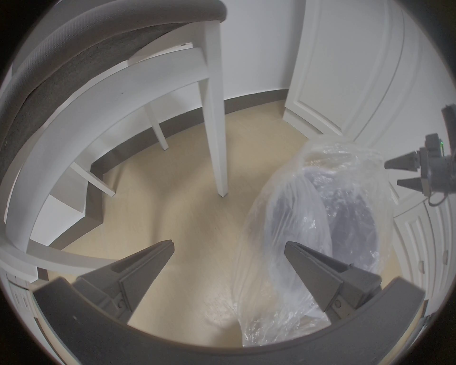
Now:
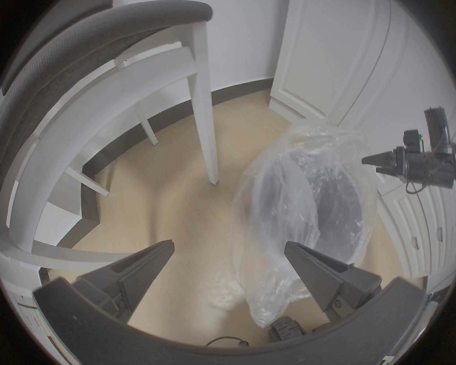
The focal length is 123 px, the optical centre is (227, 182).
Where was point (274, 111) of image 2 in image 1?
[288, 123]
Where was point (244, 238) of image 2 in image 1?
[249, 256]
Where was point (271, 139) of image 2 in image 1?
[284, 151]
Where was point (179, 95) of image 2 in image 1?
[193, 102]
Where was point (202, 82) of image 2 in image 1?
[214, 88]
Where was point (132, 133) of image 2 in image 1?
[143, 136]
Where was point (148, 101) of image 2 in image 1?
[161, 106]
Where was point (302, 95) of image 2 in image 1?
[317, 107]
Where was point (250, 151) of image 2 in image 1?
[262, 164]
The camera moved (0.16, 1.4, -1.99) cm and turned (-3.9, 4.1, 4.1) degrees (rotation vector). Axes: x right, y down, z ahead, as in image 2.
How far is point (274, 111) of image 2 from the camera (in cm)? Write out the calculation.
Same point in image 1: (288, 123)
Lens distortion: too large to triangulate
Depth by eye ~ 65.0 cm
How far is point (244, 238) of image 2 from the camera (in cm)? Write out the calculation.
Same point in image 1: (249, 256)
Lens distortion: too large to triangulate
Depth by eye ~ 36.1 cm
